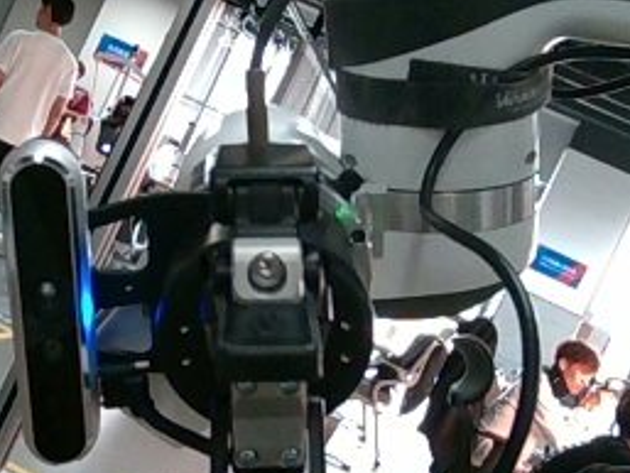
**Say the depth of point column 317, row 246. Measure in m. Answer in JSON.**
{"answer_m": 0.234}

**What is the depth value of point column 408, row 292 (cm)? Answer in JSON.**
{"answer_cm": 41.7}

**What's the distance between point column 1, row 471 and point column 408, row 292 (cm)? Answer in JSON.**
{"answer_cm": 97.3}

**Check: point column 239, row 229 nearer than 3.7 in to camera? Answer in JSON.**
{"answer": false}

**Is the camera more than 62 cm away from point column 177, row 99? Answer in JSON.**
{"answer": true}

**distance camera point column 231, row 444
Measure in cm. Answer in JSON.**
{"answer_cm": 21.5}

